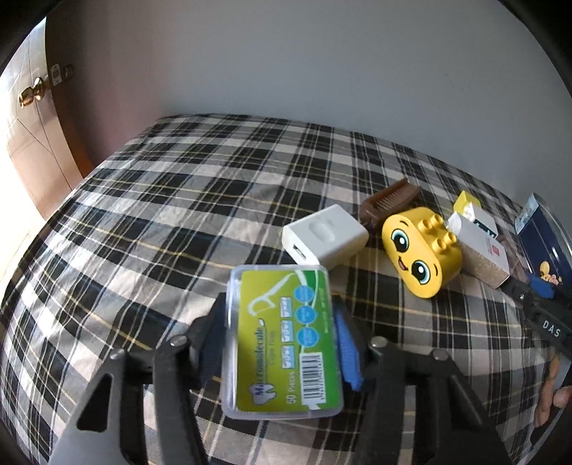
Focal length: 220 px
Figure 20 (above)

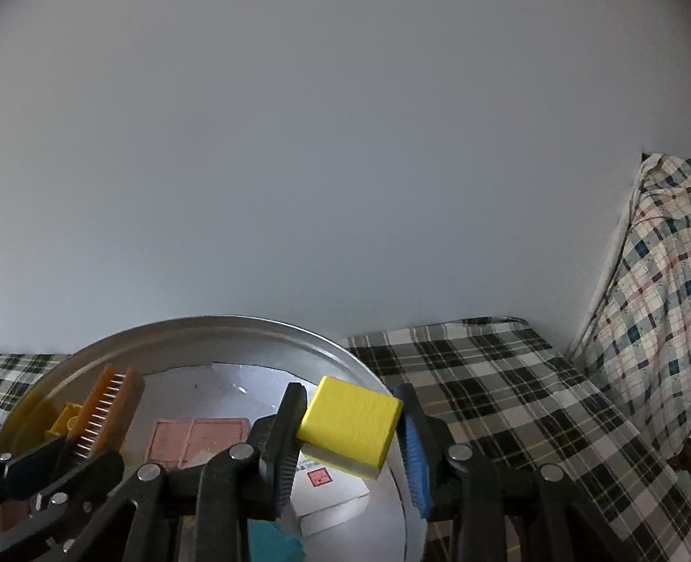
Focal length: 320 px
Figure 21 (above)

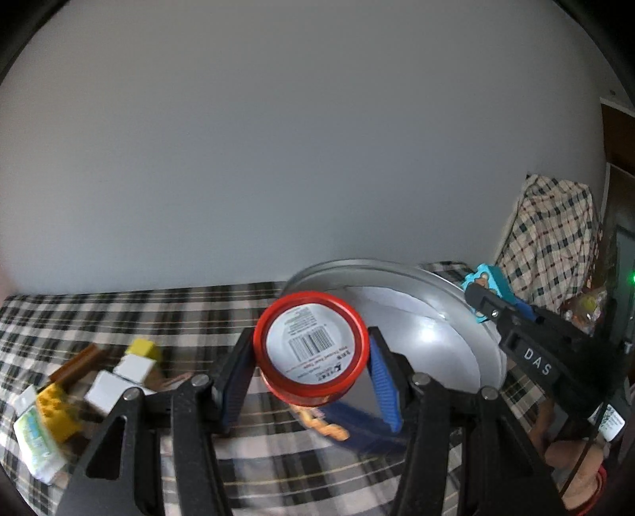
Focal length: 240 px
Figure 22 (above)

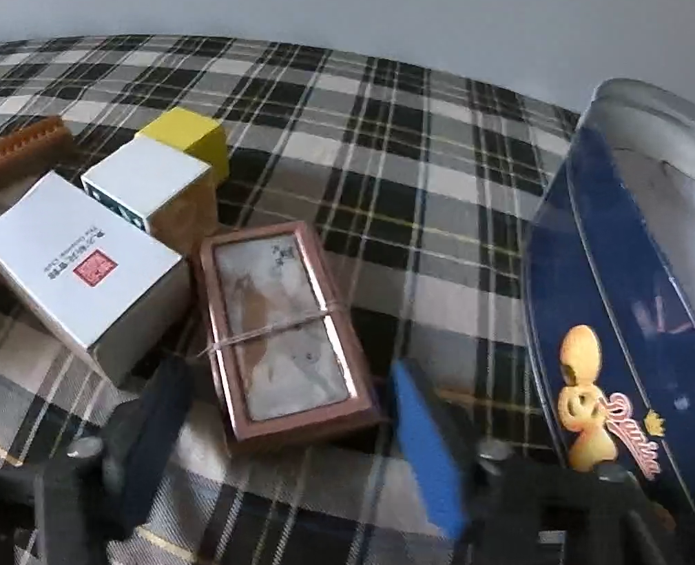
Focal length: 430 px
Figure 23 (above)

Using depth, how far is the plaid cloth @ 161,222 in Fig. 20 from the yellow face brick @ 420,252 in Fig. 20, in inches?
7.6 inches
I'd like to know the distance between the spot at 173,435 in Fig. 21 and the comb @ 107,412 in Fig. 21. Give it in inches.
2.7 inches
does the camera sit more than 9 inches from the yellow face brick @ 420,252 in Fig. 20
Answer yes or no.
No
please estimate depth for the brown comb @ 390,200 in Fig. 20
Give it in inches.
6.8 inches
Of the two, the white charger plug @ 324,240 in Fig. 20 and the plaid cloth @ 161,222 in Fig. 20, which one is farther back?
The plaid cloth
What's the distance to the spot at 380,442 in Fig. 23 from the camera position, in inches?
4.7 inches
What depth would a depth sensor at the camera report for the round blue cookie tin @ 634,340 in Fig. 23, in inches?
3.7 inches
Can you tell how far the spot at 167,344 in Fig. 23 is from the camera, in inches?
5.0 inches
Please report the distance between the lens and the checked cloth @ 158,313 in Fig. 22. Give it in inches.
11.1 inches
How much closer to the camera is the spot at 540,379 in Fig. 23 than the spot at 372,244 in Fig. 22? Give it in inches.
10.9 inches
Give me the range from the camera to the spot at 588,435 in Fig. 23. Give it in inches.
4.3 inches
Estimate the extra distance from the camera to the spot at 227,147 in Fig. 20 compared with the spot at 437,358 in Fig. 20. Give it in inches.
7.1 inches
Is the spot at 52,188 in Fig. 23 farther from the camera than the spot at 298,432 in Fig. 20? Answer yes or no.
Yes
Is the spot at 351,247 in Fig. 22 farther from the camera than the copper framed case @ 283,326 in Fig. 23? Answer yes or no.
Yes
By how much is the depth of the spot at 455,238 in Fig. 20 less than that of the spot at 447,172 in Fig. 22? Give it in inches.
10.8 inches
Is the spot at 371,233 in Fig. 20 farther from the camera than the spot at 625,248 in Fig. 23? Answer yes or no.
Yes
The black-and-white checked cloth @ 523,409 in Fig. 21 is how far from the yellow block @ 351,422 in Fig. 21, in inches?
8.5 inches
